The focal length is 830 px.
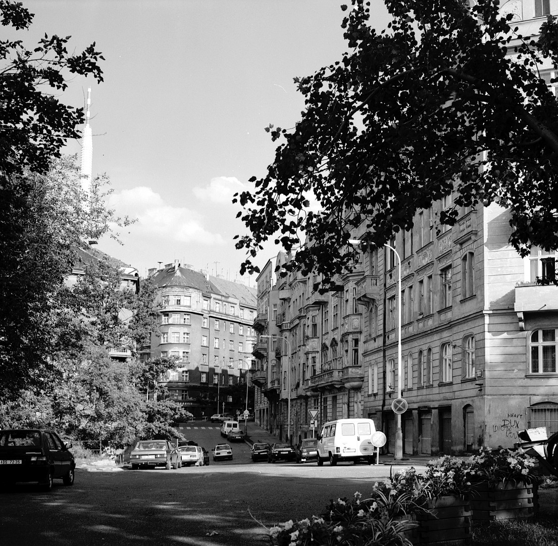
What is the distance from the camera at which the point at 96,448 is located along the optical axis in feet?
162

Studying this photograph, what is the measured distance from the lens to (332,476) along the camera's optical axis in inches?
968

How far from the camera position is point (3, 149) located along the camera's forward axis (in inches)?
604

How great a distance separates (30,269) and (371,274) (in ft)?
114

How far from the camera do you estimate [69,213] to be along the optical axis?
2795 centimetres

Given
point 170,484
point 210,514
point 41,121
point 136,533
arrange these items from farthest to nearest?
point 170,484 → point 41,121 → point 210,514 → point 136,533

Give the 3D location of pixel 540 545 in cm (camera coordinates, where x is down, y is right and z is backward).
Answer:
(279, 268, -846)

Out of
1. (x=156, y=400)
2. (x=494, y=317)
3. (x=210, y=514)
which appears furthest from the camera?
(x=156, y=400)

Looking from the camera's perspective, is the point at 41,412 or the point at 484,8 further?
the point at 41,412

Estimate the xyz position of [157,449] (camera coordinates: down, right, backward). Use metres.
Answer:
(8.76, -6.06, -41.09)

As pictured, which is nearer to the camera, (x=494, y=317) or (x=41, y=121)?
(x=41, y=121)

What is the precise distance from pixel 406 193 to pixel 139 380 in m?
50.1

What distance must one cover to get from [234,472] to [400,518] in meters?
22.8

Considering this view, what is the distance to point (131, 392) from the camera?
48688mm

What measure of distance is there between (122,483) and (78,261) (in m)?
8.52

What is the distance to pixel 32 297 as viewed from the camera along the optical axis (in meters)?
21.6

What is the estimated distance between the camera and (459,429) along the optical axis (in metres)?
37.4

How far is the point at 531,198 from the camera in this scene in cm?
1647

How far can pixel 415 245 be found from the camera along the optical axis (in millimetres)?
46438

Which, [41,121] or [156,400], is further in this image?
[156,400]

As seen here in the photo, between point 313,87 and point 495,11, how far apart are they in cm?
348

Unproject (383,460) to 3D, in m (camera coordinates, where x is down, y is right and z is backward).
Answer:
(9.26, 5.17, -40.84)

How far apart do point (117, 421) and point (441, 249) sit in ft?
70.2
